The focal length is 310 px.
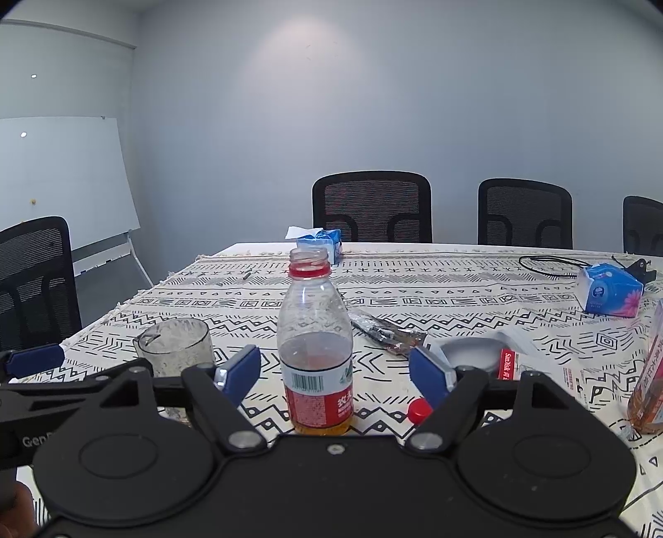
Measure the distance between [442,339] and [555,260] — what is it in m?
0.621

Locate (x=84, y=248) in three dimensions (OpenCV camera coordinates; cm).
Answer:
(-145.2, -17.5, 135.9)

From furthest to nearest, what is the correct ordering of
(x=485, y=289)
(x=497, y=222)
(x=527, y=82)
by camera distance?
(x=527, y=82), (x=497, y=222), (x=485, y=289)

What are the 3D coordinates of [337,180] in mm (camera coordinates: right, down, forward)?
(13, -355, 1083)

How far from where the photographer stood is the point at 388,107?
1.509 m

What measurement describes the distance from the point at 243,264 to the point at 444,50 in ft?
5.342

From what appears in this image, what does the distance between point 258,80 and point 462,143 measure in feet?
4.138

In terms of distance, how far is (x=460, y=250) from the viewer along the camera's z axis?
0.869 m

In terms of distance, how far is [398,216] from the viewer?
3.518 ft

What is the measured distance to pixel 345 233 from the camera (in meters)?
1.114

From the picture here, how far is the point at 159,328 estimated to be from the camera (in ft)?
0.907

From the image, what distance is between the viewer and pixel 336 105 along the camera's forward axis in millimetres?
1554

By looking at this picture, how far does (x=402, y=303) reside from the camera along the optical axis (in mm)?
528

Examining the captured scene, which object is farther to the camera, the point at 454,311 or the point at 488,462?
the point at 454,311

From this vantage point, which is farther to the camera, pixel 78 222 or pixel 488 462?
pixel 78 222

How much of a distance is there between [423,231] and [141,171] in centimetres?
197.1

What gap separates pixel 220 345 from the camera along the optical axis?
1.357 ft

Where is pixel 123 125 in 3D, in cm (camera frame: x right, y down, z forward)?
(-154.9, -112.8, 166.6)

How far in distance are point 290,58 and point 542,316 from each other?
1.854 m

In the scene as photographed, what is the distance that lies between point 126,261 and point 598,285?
2.283 meters

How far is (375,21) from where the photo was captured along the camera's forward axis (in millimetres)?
1346

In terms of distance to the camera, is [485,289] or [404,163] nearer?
[485,289]

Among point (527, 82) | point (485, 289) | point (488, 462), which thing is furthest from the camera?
point (527, 82)
